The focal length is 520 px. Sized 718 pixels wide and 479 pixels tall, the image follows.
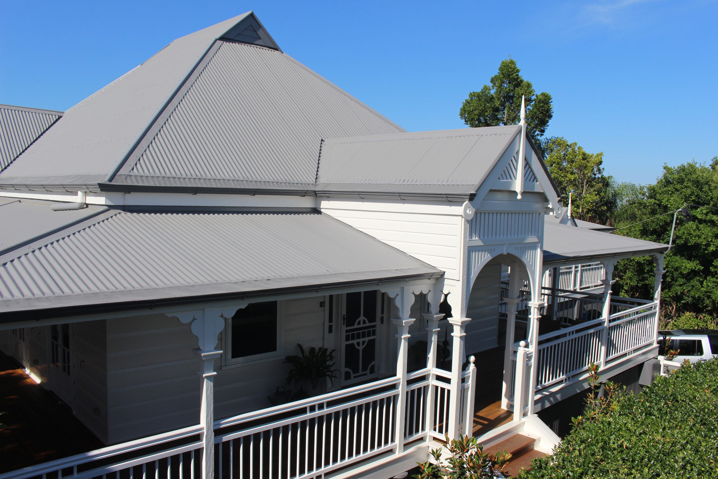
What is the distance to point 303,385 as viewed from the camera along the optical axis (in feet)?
29.6

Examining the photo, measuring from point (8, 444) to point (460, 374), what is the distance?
6775 millimetres

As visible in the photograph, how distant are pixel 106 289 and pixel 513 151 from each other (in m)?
6.42

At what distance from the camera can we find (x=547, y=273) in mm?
20391

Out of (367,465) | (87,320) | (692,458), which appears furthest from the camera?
(367,465)

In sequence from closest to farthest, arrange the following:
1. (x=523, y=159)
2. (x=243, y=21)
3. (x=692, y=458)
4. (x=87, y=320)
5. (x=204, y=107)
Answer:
(x=87, y=320) < (x=692, y=458) < (x=523, y=159) < (x=204, y=107) < (x=243, y=21)

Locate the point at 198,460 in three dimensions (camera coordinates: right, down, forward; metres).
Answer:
(-2.12, 2.91, 6.81)

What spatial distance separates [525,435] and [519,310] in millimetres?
8630

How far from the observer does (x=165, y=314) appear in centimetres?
718

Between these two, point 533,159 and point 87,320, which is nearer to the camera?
point 87,320

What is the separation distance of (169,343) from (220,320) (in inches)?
86.4

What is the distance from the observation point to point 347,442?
6.88 meters

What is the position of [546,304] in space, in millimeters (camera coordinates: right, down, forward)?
(6547, 2282, 18078)

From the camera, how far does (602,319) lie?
12578 mm

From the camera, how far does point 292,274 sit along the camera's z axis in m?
6.87

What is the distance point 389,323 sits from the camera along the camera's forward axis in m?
10.9

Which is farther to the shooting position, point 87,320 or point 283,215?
point 283,215

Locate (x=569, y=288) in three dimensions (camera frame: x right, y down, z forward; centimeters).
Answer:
(888, 208, 2181)

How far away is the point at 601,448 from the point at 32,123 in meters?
15.4

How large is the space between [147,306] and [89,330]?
289 cm

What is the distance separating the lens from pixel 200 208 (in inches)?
344

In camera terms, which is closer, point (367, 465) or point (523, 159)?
point (367, 465)

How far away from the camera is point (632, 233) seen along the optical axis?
931 inches
